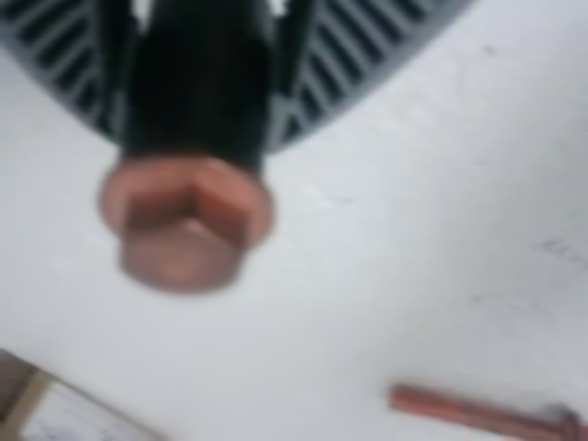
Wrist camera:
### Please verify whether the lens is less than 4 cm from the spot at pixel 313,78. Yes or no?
no

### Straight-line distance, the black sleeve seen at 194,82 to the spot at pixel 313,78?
approximately 2.8 cm

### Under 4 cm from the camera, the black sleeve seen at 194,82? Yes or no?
no

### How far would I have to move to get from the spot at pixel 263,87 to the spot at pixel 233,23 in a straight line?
approximately 1.8 cm

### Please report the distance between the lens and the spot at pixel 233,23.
approximately 10.9 cm

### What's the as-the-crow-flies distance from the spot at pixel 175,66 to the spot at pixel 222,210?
approximately 3.6 cm

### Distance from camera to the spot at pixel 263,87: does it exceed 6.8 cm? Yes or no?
yes

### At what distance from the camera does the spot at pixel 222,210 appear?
approximately 9.4 cm

